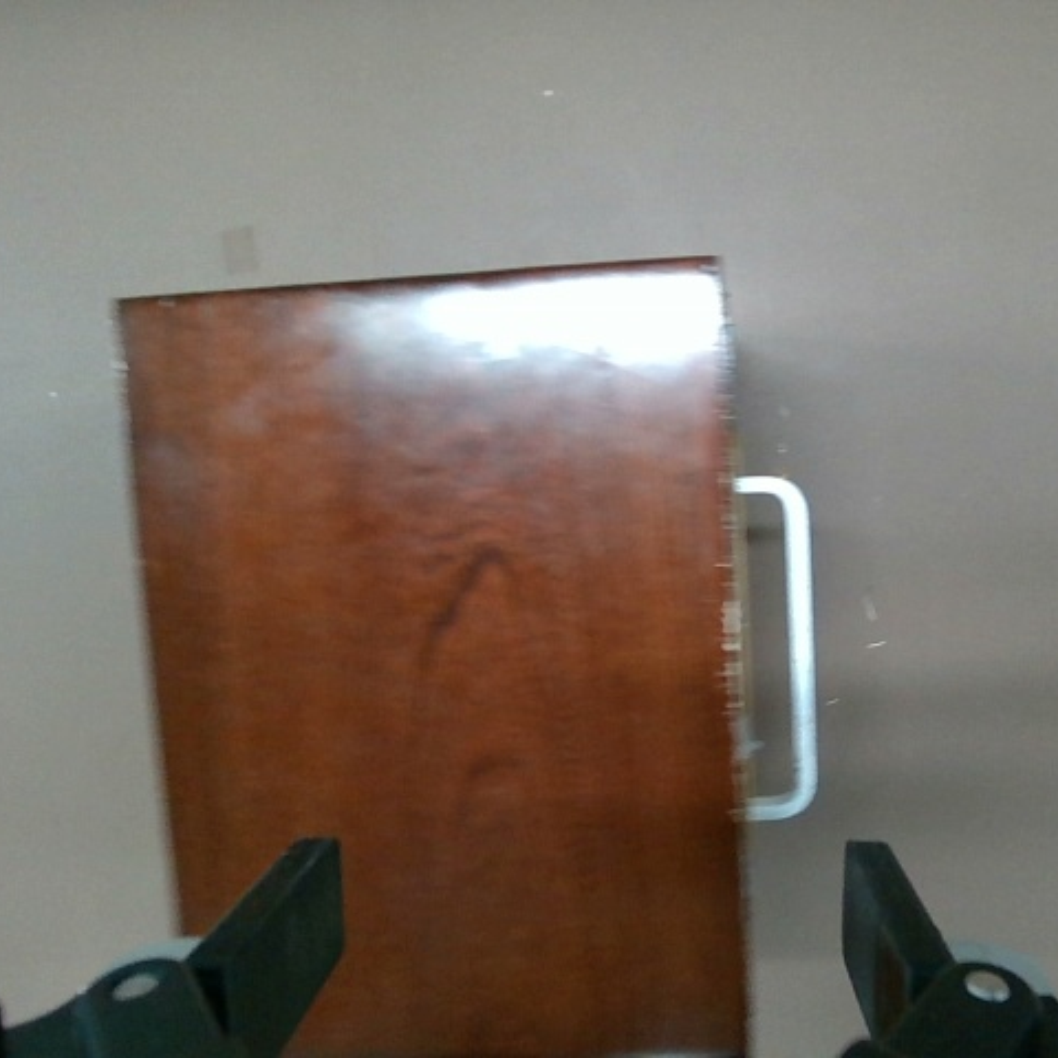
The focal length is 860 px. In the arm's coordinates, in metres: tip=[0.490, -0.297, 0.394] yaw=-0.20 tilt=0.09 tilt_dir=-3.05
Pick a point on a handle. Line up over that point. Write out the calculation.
Handle: at (781, 805)
Spot straight below the gripper: (662, 635)
Error right in the picture ~ 0.052 m
Error up in the picture ~ -0.097 m
Picture right, in the arm's axes = (cos(yaw), sin(yaw)) = (cos(-0.20), sin(-0.20)) = (0.980, -0.199)
Picture up, in the arm's axes = (-sin(yaw), cos(yaw)) = (0.199, 0.980)
Move = error right * picture right + error up * picture up = 0.052 * (0.980, -0.199) + (-0.097) * (0.199, 0.980) = (0.032, -0.105) m
Goal = tip + move = (0.490, -0.297) + (0.032, -0.105) = (0.522, -0.402) m
Distance to move = sqrt(0.032**2 + (-0.105)**2) = 0.110 m
Lined up to begin with (within 0.02 m)? 0.110 >= 0.02, so no
